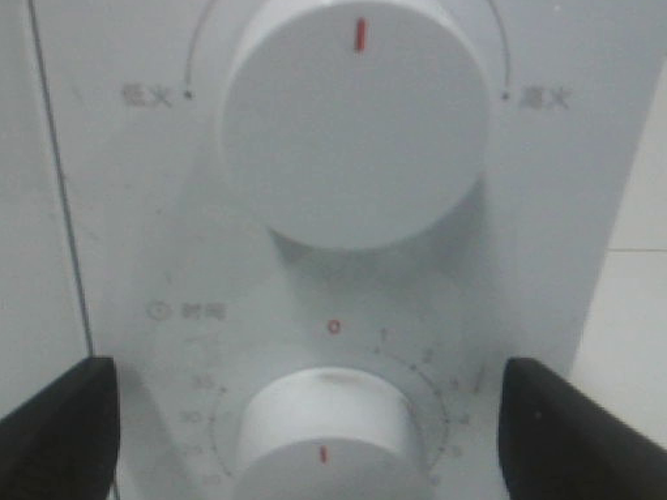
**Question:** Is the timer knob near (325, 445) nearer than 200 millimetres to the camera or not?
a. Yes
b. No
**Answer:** a.

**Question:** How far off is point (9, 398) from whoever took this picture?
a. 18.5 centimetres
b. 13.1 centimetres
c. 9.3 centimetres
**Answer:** b.

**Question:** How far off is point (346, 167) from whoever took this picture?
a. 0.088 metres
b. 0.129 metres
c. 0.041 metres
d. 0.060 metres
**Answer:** a.

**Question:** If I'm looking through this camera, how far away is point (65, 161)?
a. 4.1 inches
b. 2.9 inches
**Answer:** a.

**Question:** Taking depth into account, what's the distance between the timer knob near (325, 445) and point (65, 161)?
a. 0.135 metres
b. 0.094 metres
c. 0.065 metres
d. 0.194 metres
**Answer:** c.

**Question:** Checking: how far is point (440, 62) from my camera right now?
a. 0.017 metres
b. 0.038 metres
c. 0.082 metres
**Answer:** c.

